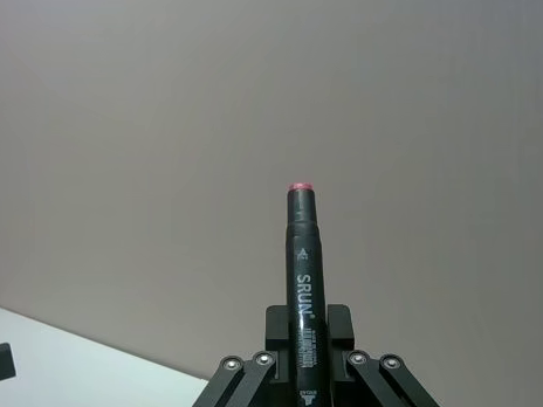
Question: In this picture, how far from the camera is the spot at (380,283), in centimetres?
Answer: 36.2 centimetres

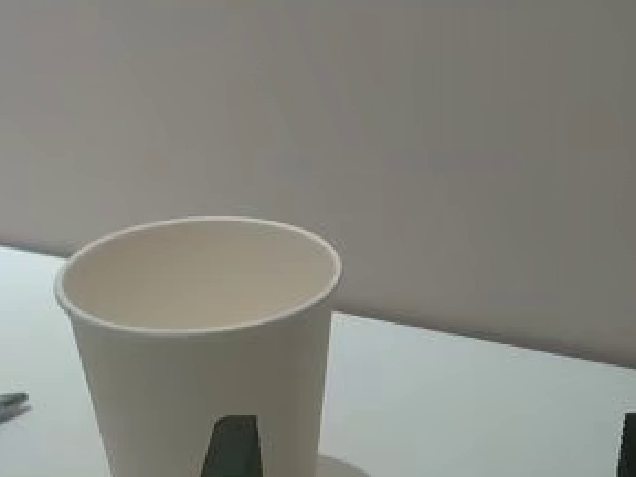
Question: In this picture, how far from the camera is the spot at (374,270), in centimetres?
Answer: 48.5 centimetres

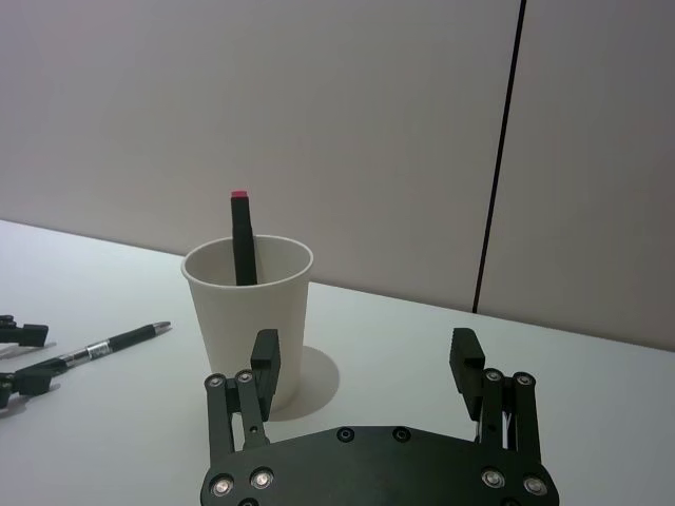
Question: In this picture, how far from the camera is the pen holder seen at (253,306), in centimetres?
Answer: 24.9 centimetres

